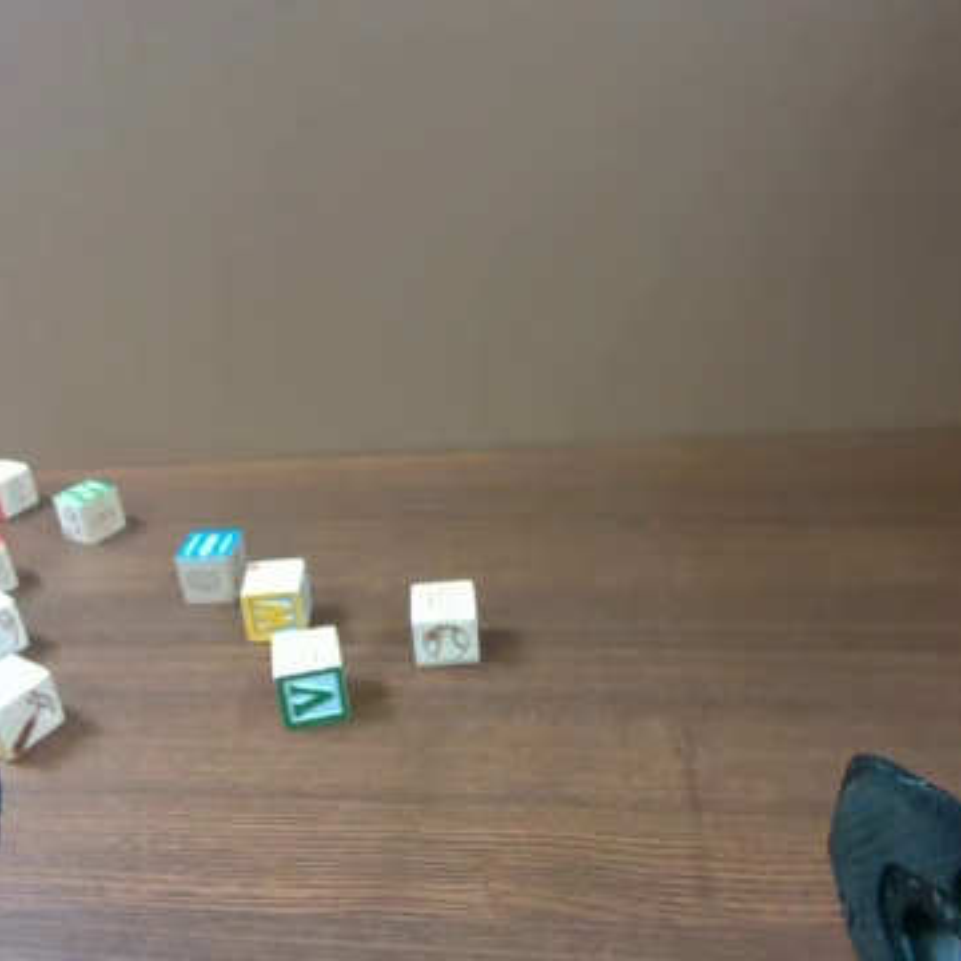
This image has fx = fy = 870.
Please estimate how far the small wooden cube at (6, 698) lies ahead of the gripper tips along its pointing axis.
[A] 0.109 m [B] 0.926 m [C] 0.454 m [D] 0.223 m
[D] 0.223 m
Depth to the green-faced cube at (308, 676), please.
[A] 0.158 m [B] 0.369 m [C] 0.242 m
[B] 0.369 m
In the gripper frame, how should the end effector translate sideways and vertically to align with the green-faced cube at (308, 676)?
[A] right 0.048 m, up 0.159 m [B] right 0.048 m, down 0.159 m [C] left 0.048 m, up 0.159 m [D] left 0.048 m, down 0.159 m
[D] left 0.048 m, down 0.159 m
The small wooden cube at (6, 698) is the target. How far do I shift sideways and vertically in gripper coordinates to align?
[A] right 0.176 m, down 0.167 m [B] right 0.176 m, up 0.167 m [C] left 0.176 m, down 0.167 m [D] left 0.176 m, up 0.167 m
[C] left 0.176 m, down 0.167 m
